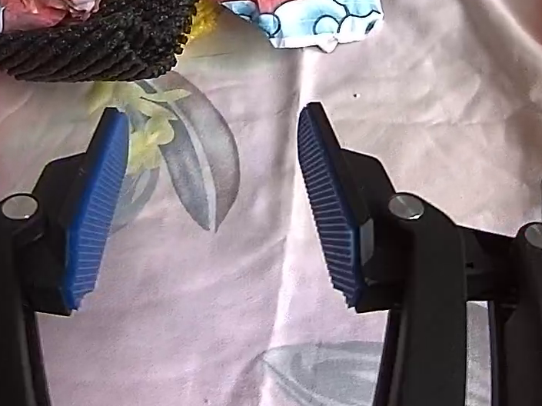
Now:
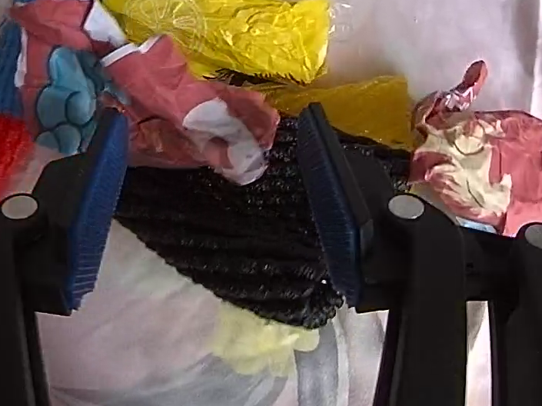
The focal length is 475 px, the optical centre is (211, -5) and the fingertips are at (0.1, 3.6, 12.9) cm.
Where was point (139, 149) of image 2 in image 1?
[22, 13]
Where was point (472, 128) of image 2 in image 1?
out of view
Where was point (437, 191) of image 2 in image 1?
out of view
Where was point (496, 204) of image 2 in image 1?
out of view
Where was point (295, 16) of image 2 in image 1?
out of view
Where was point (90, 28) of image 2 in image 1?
out of view
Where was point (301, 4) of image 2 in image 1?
out of view
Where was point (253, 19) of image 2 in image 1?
out of view
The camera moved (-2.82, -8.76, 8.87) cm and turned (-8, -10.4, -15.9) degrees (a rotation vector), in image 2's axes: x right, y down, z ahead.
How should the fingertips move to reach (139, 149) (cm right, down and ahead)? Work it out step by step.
Same point in image 1: (22, 13)
Lens distortion: small
Without the rotation = (22, 13) rotated by (8, 10.4, 15.9) degrees = (125, -91)
Disparity in y = -91 - 149 = -240 px
Pixels from centre = -91 - (-5) = -86 px
Depth = (focal length · move down - pixels from centre · move ahead) / disparity = (475 · (-8.76) - (-86) · 8.87) / (-240) = (-4161 - (-762.82)) / (-240) = -3398.18 / (-240) = 14.2 cm
Right of the camera ≈ -2.3 cm
Down from the camera ≈ 4.8 cm
From the fingertips = (right, down, depth) - fingertips = (-2.3, 4.8, 14.2) - (0.1, 3.6, 12.9) = (-2.4, 1.2, 1.3) cm
Would closing now pinch that exact spot? maybe
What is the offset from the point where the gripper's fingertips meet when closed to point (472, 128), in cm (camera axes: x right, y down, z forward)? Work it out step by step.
Same point in image 1: out of view, so can't triangulate
Depth ≈ 12.8 cm
Right of the camera ≈ 8.1 cm
Down from the camera ≈ 4.1 cm
From the fingertips = (right, down, depth) - fingertips = (8.1, 4.1, 12.8) - (0.1, 3.6, 12.9) = (8.0, 0.5, -0.1) cm
Would closing now pinch that exact spot? no
